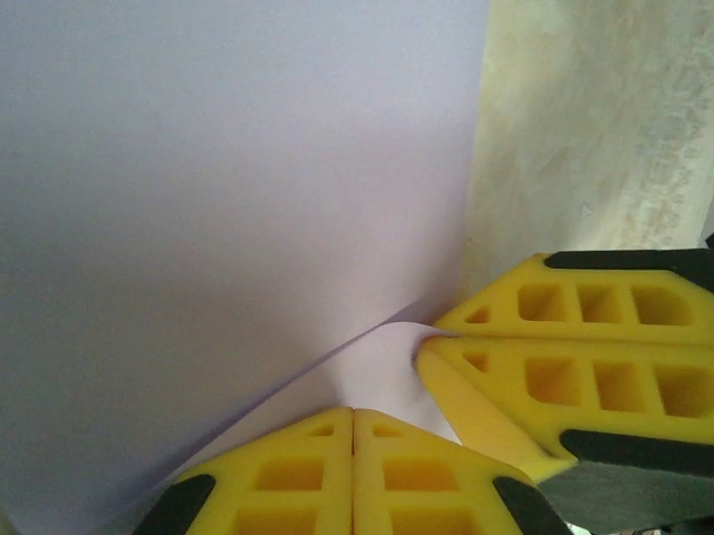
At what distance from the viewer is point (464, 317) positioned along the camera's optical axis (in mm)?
107

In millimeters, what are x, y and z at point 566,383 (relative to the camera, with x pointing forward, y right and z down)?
(93, 46, 24)

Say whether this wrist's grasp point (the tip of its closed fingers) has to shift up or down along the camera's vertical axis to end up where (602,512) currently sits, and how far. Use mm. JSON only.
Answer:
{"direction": "down", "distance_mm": 20}

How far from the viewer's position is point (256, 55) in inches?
2.42

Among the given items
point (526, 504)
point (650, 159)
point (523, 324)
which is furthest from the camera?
point (650, 159)

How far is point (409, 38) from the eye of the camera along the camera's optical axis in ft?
0.270

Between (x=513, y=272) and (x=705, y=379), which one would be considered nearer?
(x=705, y=379)

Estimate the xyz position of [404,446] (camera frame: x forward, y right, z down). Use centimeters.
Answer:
(7.4, 0.9, 2.9)

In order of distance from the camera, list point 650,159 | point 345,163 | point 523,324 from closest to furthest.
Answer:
point 345,163
point 523,324
point 650,159

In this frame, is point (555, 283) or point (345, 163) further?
point (555, 283)

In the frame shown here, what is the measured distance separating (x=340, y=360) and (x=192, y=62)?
0.062 m

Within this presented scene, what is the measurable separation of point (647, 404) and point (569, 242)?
0.353 ft

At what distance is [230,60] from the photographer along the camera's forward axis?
0.194ft

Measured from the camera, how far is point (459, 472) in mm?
66

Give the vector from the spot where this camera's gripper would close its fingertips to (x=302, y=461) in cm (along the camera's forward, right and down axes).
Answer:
(-2.2, -0.8, -0.3)

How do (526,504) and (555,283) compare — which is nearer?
(526,504)

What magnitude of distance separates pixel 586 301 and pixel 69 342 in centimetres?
10.6

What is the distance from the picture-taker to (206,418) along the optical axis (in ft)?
0.238

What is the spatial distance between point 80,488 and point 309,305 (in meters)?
0.044

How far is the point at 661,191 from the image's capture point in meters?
0.281

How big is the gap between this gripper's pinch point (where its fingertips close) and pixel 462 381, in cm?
2.6

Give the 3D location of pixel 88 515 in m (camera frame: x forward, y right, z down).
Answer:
(0.062, -0.037, 0.035)

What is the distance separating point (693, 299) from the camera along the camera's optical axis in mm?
94

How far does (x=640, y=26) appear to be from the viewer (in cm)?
17.1

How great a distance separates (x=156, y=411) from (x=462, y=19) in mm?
95

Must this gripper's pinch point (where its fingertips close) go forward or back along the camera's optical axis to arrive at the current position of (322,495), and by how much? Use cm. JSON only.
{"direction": "back", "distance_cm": 3.4}

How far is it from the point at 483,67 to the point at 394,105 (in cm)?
3.3
